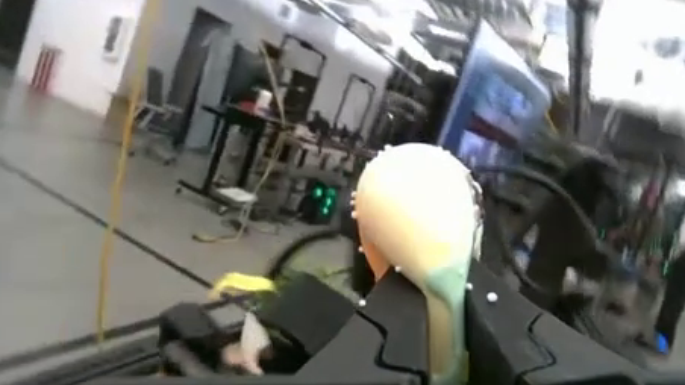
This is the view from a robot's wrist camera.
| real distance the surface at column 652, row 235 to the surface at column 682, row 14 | 5.5 feet |
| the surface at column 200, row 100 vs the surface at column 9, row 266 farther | the surface at column 200, row 100 |
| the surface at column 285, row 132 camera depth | 15.6 feet |
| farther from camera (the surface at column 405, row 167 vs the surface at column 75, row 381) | the surface at column 75, row 381 |
